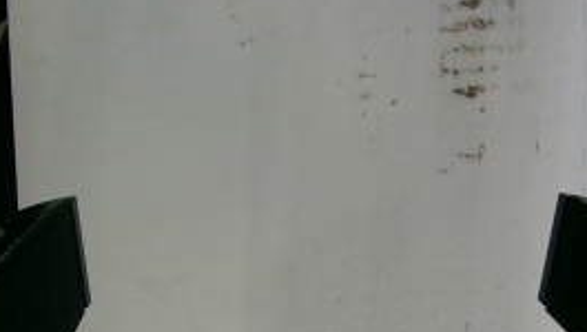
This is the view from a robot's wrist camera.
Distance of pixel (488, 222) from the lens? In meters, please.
0.261 m
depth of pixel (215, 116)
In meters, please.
0.249 m
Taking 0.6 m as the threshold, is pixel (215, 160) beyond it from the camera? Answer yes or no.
no
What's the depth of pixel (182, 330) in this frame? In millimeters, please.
250 mm
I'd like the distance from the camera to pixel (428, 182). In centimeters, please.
25.8 cm
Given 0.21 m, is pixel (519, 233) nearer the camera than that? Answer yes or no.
no
